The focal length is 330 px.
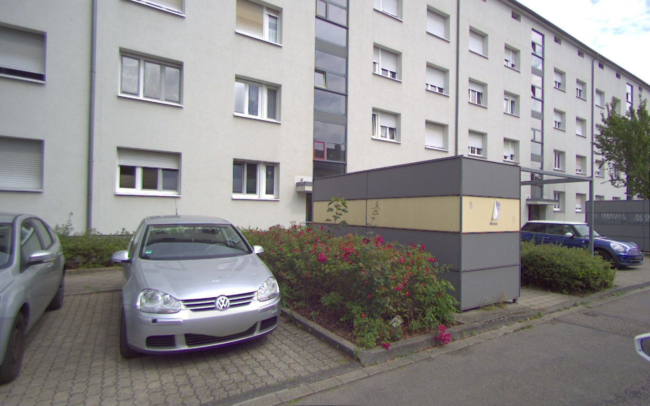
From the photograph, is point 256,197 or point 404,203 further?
point 256,197

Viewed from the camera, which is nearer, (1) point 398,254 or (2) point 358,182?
(1) point 398,254

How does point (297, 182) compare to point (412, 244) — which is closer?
point (412, 244)

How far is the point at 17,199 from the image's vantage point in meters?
8.53

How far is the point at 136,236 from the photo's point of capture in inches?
170

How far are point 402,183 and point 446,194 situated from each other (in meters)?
0.97

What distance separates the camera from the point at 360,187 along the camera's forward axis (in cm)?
691

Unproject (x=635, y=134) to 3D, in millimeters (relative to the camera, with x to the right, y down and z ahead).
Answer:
(17152, -3808, 18533)

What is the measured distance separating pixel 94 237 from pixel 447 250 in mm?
8033

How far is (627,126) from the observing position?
18.6 m

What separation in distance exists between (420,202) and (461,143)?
14.2m

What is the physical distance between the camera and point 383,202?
633 cm

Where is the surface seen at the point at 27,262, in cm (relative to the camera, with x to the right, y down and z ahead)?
(-328, 60, 365)

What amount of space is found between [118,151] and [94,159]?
2.26 ft

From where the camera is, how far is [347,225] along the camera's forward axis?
23.9 ft

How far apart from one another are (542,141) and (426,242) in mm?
22302

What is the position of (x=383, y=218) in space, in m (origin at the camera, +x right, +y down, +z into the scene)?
(1.07, 0.24, 6.34)

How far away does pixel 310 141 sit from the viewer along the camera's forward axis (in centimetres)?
1309

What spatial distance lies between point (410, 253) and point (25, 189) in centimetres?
987

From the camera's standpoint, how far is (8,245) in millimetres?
3504

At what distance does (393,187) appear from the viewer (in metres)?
6.10

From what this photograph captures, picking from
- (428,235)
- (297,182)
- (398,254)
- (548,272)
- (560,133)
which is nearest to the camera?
(398,254)

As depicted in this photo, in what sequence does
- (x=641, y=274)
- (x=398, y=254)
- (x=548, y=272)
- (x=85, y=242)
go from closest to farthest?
(x=398, y=254) < (x=548, y=272) < (x=85, y=242) < (x=641, y=274)
